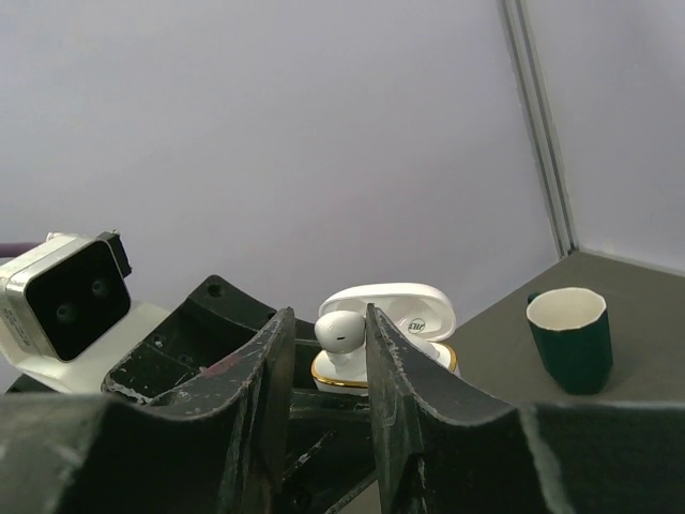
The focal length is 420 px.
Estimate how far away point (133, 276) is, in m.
0.58
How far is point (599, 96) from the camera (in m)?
0.63
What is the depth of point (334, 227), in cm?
66.4
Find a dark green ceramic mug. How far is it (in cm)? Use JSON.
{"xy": [573, 337], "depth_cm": 46.1}
